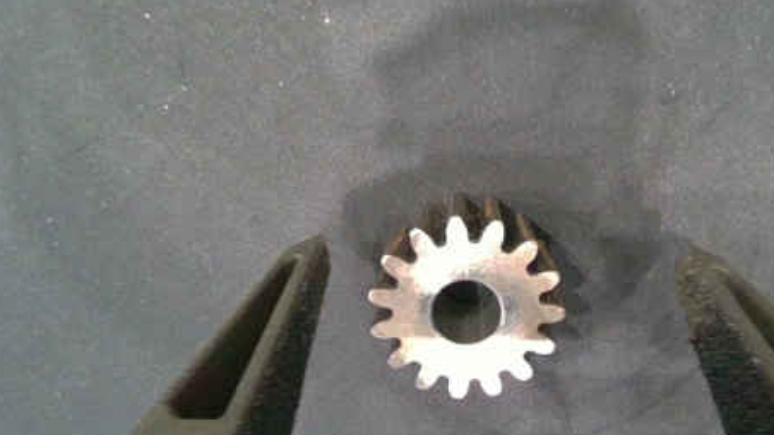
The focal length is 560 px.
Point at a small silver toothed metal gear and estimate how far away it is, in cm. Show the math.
Pixel: (487, 269)
Edge pixels: (393, 243), (541, 354)
Size in the image = sqrt((541 - 393)^2 + (354 - 243)^2) = 185 px
Physical size ≈ 3.9 cm
Distance from the camera = focal length * physical size / size in the image = 560 * 3.9 / 185 = 11.8 cm
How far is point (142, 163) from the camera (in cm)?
13.1
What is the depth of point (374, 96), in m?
0.125
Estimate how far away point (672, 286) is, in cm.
13.9
